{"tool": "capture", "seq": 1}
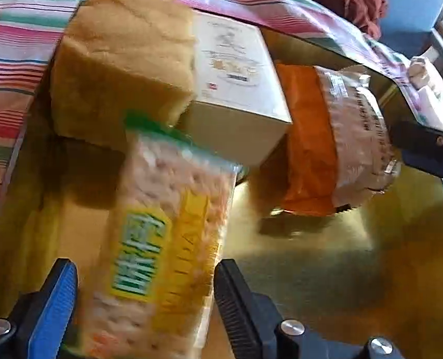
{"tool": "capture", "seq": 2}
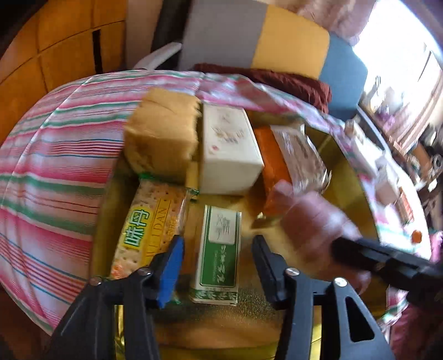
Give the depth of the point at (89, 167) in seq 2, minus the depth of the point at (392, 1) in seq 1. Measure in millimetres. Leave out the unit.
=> -656
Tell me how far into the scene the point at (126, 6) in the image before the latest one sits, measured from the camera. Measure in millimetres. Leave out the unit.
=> 133
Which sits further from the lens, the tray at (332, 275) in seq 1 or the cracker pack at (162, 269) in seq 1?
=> tray
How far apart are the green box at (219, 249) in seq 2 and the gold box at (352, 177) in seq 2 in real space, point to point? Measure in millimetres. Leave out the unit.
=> 202
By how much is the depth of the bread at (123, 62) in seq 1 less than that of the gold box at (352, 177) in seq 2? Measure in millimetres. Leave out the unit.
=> 59
